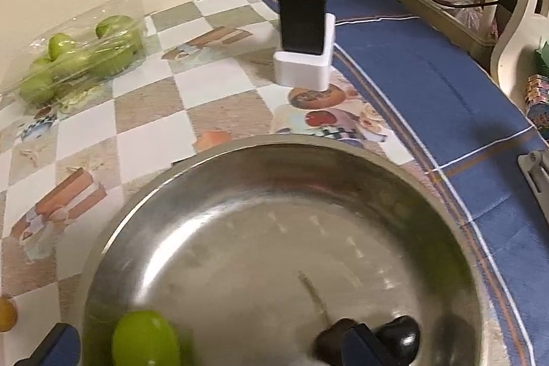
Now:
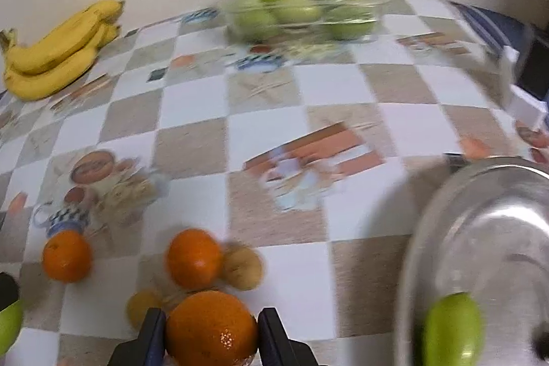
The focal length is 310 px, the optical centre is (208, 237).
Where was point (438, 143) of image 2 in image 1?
[168, 155]
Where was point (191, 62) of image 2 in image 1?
out of view
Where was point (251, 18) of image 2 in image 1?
[28, 87]
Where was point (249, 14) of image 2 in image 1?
[26, 84]
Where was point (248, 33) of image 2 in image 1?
[33, 100]
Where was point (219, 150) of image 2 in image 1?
[0, 220]
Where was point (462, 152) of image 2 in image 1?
[194, 154]
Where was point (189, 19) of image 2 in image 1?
[8, 92]
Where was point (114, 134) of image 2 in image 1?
out of view
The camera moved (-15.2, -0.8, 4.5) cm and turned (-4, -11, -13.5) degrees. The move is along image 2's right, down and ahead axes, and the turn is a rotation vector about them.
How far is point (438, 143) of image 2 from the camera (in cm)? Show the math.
Same point in image 1: (168, 155)
Lens distortion: too large to triangulate
Estimated depth ≈ 18.9 cm
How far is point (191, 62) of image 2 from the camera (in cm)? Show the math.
Same point in image 1: out of view, so can't triangulate
Estimated depth ≈ 30.7 cm
